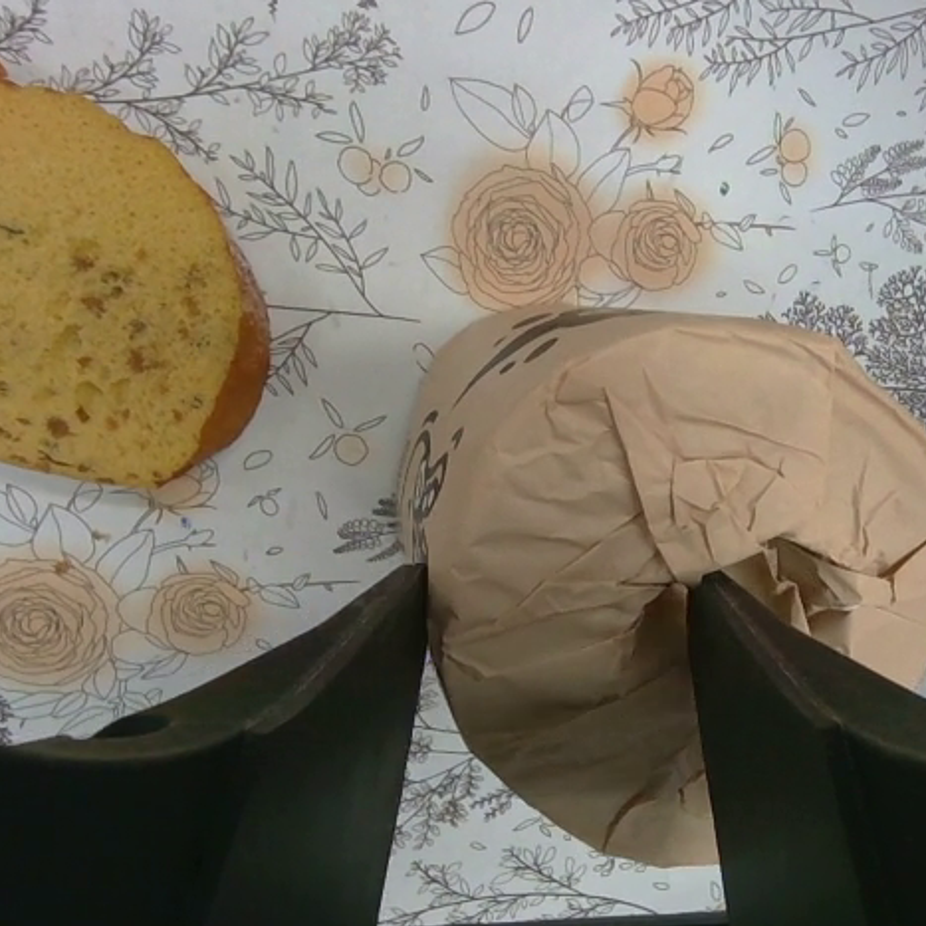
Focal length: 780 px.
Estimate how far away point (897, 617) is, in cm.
14.4
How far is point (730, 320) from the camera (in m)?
0.129
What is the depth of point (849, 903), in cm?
6.7
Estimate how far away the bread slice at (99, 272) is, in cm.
17.5
